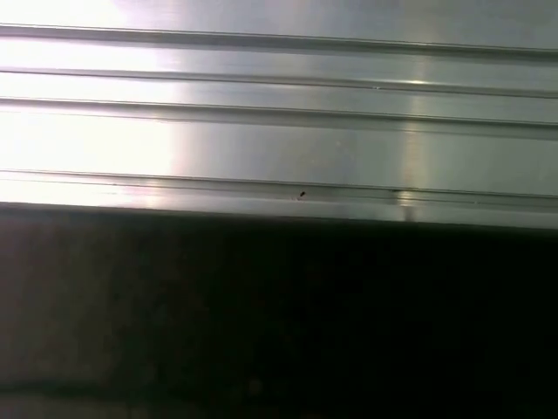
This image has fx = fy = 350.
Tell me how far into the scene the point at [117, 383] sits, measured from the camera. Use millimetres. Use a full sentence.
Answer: Along the camera's viewing axis, the point at [117, 383] is 167 millimetres out.
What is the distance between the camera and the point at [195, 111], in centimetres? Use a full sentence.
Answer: The range from the camera to the point at [195, 111] is 18.3 centimetres.
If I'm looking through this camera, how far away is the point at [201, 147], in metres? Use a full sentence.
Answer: The range from the camera to the point at [201, 147] is 0.183 metres.
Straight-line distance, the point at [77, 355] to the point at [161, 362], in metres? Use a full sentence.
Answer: As the crow flies, the point at [77, 355] to the point at [161, 362] is 0.042 metres.
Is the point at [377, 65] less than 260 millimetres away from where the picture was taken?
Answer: yes
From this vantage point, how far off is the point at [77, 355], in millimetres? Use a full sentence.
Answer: The camera sees the point at [77, 355] at a depth of 167 millimetres.
